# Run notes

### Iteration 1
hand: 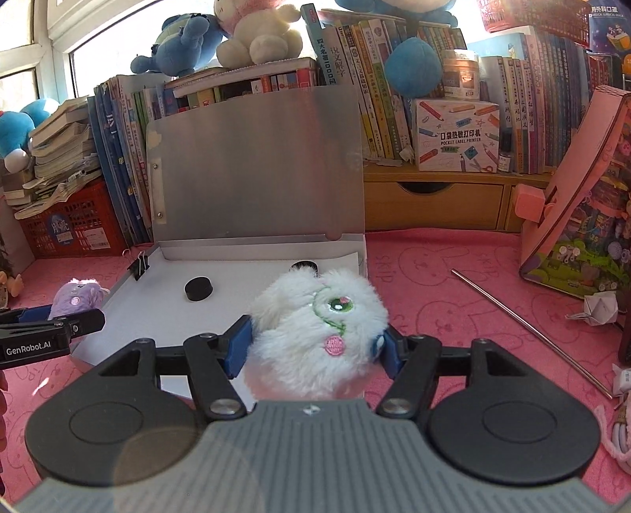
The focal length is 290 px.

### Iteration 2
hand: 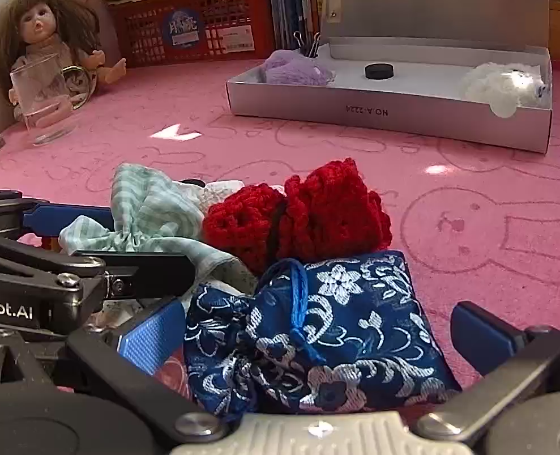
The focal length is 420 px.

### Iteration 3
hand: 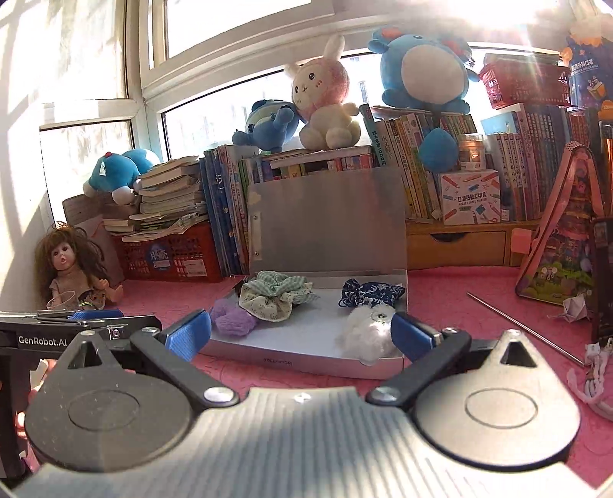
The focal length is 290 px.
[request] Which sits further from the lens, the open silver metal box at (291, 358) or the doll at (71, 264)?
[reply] doll
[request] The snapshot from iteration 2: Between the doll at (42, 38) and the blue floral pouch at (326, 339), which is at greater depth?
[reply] doll
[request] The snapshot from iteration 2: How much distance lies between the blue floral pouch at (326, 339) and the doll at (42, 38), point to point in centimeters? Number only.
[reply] 68.3
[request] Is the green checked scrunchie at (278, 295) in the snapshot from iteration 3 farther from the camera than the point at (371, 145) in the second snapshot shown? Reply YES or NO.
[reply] YES.
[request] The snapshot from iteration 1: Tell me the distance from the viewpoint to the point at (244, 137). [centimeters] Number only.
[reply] 35.3
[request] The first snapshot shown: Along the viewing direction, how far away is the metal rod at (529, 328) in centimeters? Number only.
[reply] 22.3
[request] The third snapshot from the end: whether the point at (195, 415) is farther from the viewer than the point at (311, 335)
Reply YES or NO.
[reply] NO.
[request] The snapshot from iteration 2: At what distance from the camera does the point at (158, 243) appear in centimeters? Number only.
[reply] 18.2
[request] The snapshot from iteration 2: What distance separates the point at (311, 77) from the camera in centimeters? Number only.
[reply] 40.0
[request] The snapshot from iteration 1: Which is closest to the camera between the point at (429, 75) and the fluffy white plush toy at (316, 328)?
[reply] fluffy white plush toy at (316, 328)
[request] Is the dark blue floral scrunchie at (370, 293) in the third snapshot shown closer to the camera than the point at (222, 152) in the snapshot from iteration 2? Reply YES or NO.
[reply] NO.
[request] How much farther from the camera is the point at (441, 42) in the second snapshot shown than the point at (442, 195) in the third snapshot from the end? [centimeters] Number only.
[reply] 9.7
